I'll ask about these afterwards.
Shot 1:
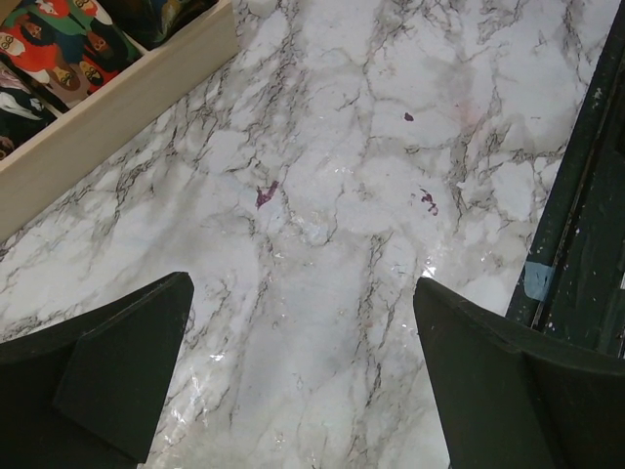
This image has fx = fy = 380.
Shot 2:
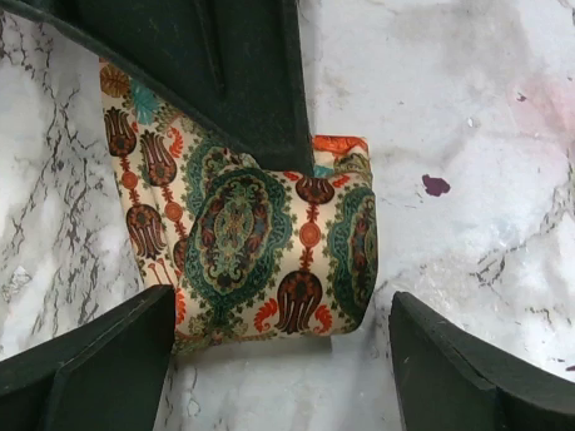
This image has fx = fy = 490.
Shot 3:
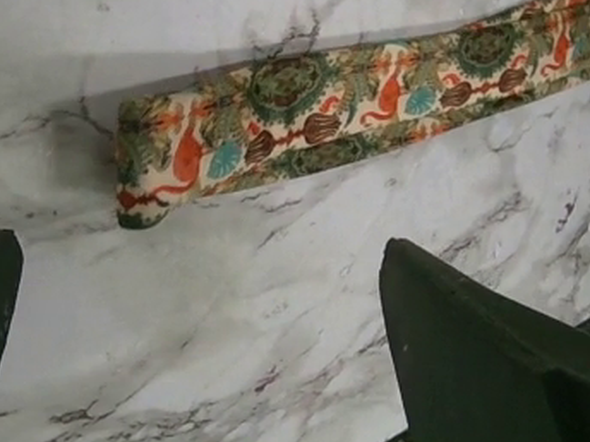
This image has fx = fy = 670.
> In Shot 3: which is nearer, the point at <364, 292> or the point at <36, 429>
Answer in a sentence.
It looks like the point at <36, 429> is nearer.
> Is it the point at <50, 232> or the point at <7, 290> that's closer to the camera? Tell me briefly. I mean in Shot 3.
Closer: the point at <7, 290>
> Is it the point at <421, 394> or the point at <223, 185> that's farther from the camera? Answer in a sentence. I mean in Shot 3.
It's the point at <223, 185>.
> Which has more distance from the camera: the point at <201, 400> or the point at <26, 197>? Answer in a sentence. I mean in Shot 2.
It's the point at <26, 197>.
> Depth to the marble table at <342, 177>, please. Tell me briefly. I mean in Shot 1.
31.6 cm.
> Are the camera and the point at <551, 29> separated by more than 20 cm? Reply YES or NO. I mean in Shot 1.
YES
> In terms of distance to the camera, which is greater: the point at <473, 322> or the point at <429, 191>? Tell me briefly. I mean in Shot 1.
The point at <429, 191>, by depth.
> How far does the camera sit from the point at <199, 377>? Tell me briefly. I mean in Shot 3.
Looks like 27.1 cm.
